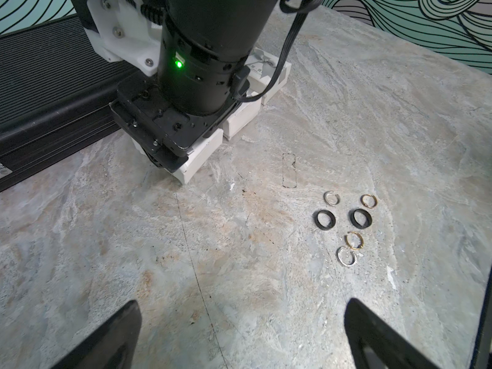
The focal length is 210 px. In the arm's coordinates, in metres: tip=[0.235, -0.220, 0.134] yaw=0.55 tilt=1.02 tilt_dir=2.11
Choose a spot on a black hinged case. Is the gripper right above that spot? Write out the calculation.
Black hinged case: pixel (29, 94)
Spot straight below the gripper: (240, 314)
Error right in the picture ~ -0.260 m
Error up in the picture ~ 0.215 m
Picture right, in the arm's axes = (cos(yaw), sin(yaw)) = (cos(0.55), sin(0.55)) = (0.853, 0.523)
Picture up, in the arm's axes = (-sin(yaw), cos(yaw)) = (-0.523, 0.853)
Move = error right * picture right + error up * picture up = -0.260 * (0.853, 0.523) + 0.215 * (-0.523, 0.853) = (-0.334, 0.047) m
Target = tip + move = (0.235, -0.220) + (-0.334, 0.047) = (-0.099, -0.173) m
Distance to move = sqrt((-0.334)**2 + 0.047**2) = 0.337 m
Lined up (within 0.02 m)? 0.337 >= 0.02, so no
